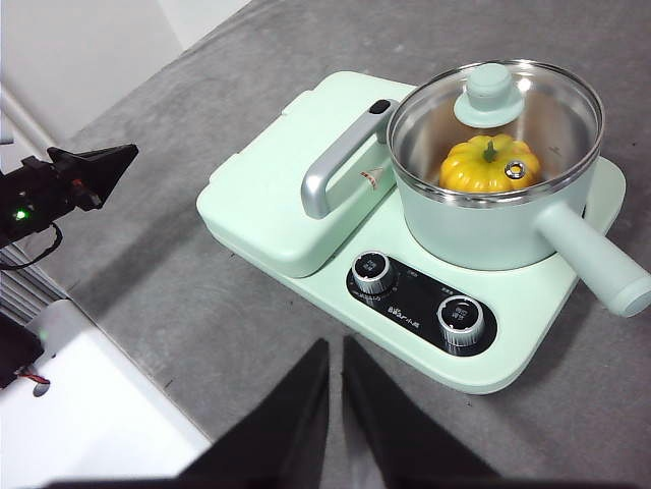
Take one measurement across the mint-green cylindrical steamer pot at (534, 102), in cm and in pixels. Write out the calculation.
Physical span ≈ 14.2 cm
Edge pixels: (410, 230), (590, 178)
Span in pixels = sqrt((590 - 410)^2 + (230 - 178)^2) = 187 px
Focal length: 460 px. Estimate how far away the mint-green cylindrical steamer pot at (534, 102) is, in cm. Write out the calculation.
Distance = focal length * physical span / span in pixels = 460 * 14.2 / 187 = 34.9 cm
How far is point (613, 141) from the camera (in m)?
0.49
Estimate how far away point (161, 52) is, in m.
1.46
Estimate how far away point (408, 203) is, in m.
0.39
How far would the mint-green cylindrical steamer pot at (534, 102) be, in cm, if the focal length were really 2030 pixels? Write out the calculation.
Distance = focal length * physical span / span in pixels = 2030 * 14.2 / 187 = 154.1 cm
